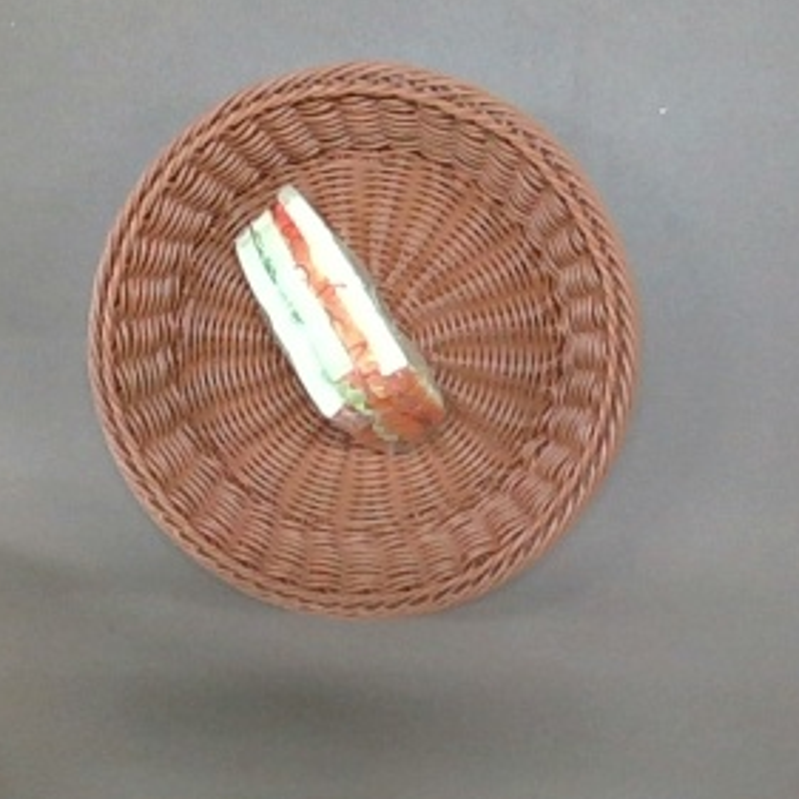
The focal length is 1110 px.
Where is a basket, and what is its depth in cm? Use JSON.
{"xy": [484, 237], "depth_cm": 61.7}
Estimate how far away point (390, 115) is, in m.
0.583
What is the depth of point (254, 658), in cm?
67.9
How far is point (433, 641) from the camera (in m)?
0.674
